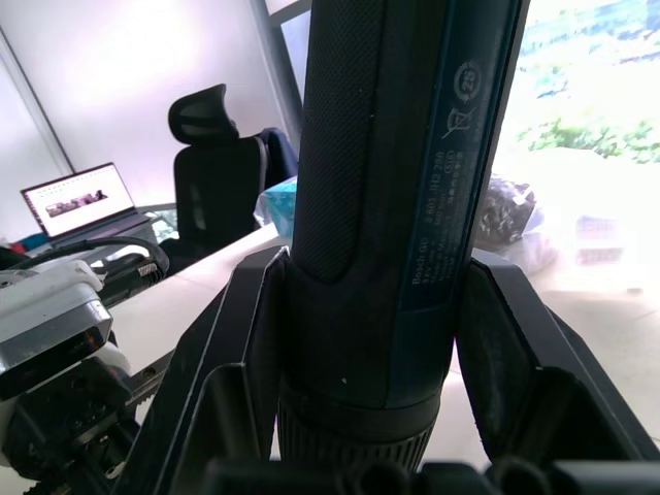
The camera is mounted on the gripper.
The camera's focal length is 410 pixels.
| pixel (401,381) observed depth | 7.7 cm |
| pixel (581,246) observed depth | 41.6 cm |
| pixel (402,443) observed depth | 8.4 cm |
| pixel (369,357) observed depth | 7.5 cm |
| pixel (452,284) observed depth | 7.3 cm |
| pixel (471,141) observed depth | 6.3 cm |
